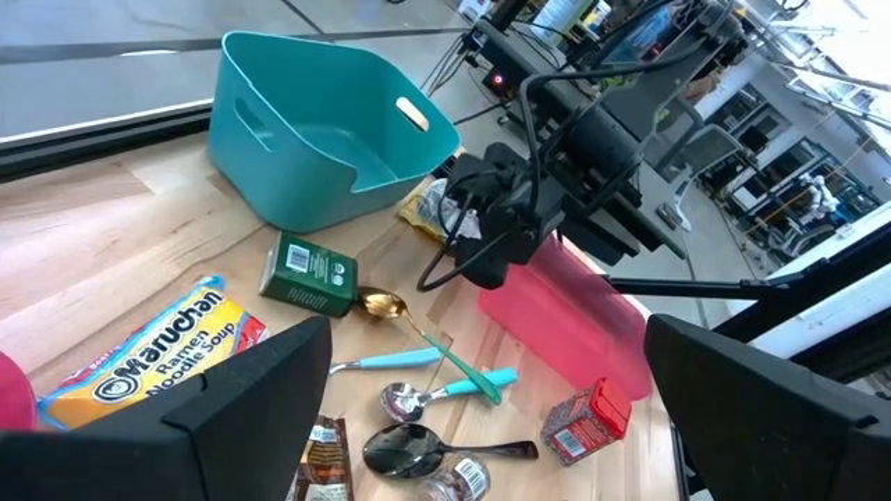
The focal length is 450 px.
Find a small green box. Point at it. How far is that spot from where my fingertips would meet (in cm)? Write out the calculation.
Where the fingertips would meet: at (491, 333), depth ≈ 11.0 cm
Small green box: at (311, 276), depth ≈ 40.5 cm
Forward = object depth - fingertip depth = 40.5 - 11.0 = 29.5 cm
Right of the fingertips ≈ -13.5 cm
Down from the fingertips ≈ 0.0 cm
Distance = sqrt(forward^2 + right^2 + down^2) = sqrt(29.5^2 + (-13.5)^2 + 0.0^2) = 32.4 cm
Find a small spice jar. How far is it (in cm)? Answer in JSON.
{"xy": [465, 466], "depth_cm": 36.3}
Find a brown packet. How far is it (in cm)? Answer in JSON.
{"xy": [323, 480], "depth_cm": 30.8}
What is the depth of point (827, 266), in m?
0.61
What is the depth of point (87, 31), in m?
1.76
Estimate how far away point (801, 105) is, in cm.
435.5
